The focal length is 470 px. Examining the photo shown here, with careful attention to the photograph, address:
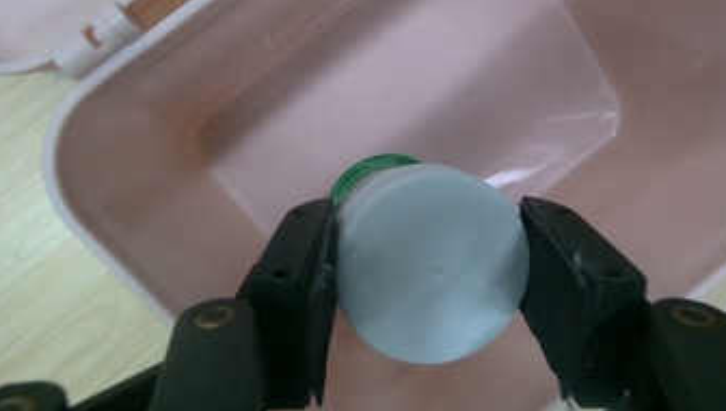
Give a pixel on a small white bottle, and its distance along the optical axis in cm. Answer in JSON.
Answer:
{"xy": [428, 262], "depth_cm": 9.4}

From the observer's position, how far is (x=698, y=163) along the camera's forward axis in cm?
19.8

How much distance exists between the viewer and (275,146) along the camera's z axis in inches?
9.58

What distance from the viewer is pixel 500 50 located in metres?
0.25

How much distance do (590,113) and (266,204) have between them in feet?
0.61

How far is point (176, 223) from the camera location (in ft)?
0.56

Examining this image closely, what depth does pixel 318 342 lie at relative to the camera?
84 millimetres

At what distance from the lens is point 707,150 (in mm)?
198

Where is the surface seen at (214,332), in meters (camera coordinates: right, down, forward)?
(-0.021, 0.018, 0.067)

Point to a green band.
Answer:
(370, 165)

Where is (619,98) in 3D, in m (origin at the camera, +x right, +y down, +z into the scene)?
(0.144, -0.060, 0.256)

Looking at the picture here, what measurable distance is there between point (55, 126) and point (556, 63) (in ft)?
0.77

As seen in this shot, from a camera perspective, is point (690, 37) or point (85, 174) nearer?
point (85, 174)

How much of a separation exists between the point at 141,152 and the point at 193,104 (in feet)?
0.21

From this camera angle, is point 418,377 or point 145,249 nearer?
point 145,249

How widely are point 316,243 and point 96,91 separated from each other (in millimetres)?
72

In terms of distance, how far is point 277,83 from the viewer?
0.778 feet

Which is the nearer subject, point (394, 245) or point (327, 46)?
point (394, 245)

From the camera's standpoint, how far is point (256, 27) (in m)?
0.22
